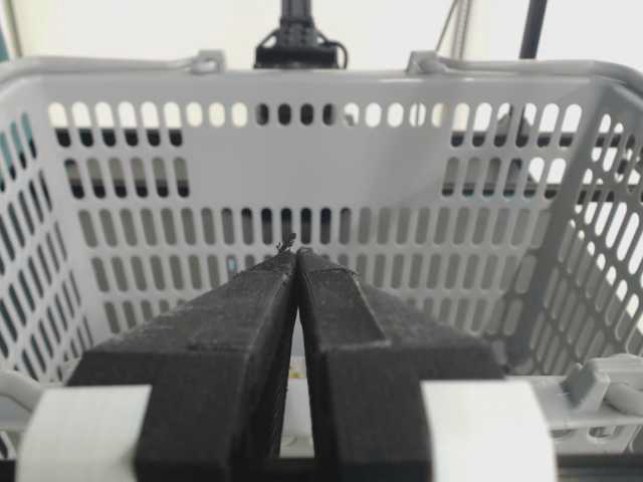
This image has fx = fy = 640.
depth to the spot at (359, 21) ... 107.7 cm
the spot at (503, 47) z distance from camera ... 112.9 cm
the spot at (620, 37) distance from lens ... 117.4 cm
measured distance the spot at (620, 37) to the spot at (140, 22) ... 87.0 cm
